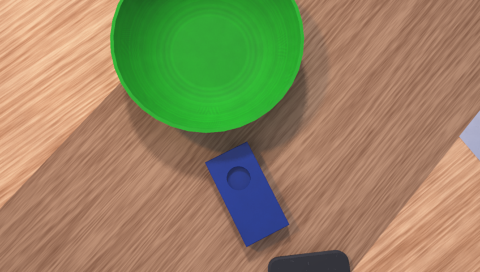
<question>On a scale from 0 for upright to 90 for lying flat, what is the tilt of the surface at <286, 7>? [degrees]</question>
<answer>29 deg</answer>
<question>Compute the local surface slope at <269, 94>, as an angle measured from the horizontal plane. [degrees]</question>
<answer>53 deg</answer>
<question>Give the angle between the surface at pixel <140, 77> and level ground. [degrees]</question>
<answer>46 deg</answer>
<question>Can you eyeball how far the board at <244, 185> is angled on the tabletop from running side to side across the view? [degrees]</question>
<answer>63 deg</answer>
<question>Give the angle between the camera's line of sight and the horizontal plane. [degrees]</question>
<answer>82 deg</answer>
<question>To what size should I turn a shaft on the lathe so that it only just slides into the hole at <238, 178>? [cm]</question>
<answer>2.2cm</answer>
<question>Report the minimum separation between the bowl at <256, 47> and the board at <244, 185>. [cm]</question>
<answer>2.2cm</answer>
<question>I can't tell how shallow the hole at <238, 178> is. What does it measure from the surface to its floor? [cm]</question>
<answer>0.4cm</answer>
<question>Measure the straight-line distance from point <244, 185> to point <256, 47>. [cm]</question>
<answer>13.5cm</answer>
